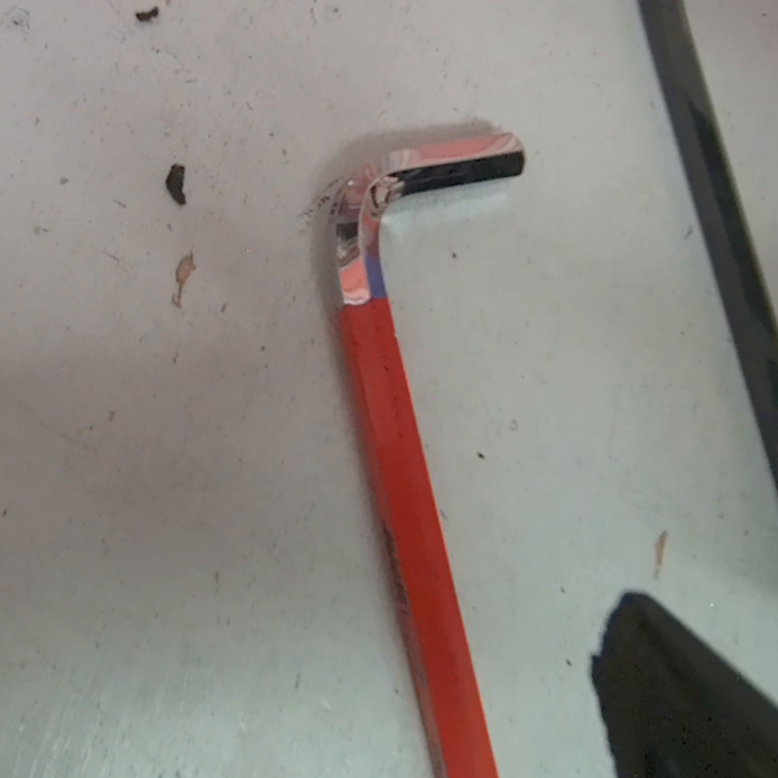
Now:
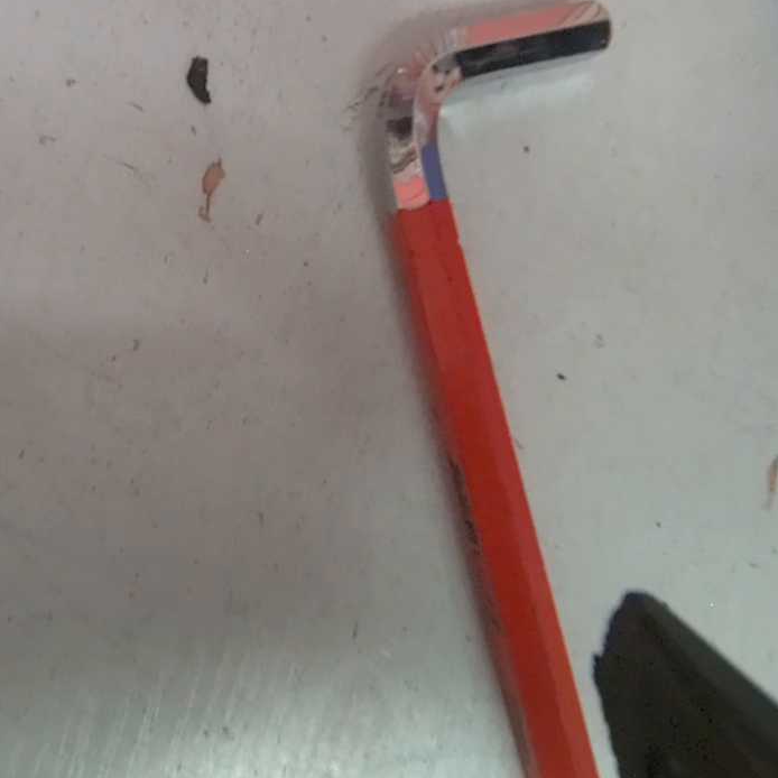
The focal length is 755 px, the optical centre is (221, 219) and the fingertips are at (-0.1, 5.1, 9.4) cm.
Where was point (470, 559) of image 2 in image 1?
[399, 618]
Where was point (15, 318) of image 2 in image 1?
[4, 388]
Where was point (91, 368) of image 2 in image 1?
[70, 435]
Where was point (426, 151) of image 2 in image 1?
[369, 254]
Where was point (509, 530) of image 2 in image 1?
[434, 591]
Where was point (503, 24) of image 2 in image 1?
[437, 149]
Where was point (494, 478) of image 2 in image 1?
[422, 543]
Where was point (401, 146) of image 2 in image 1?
[347, 246]
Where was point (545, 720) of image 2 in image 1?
[462, 766]
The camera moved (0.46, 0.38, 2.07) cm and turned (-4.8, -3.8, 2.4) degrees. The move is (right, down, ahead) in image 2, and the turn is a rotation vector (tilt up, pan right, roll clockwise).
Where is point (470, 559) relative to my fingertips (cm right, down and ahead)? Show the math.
Match in image 1: (399, 618)
Lens distortion: small, but non-square pixels can throw off triangulation
Depth: about 13.8 cm
Right of the camera: about 4.6 cm
Down from the camera: about 5.8 cm
Offset = (right, down, depth) - fingertips = (4.6, 5.8, 13.8) - (-0.1, 5.1, 9.4) = (4.7, 0.7, 4.4) cm
Is that point where the fingertips would close? no
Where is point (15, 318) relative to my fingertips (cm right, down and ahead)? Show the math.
Match in image 1: (4, 388)
Lens distortion: small
Without the rotation = (4, 388) rotated by (4.8, 3.8, -2.4) degrees = (66, 328)
Disparity in x = 66 - 15 = 51 px
Pixels from centre = 66 - 221 = -155 px
Depth = (focal length * move right - pixels from centre * move ahead) / disparity = (755 * 0.46 - (-155) * 2.07) / 51 = (347.3 - (-320.85)) / 51 = 668.15 / 51 = 13.1 cm
Right of the camera = (x - centre x) * depth / focal length = (15 - 221) * 13.1 / 755 = -3.6 cm
Down from the camera = (y - centre y) * depth / focal length = (318 - 219) * 13.1 / 755 = 1.7 cm
Offset = (right, down, depth) - fingertips = (-3.6, 1.7, 13.1) - (-0.1, 5.1, 9.4) = (-3.5, -3.4, 3.7) cm
Is that point where the fingertips would close? no
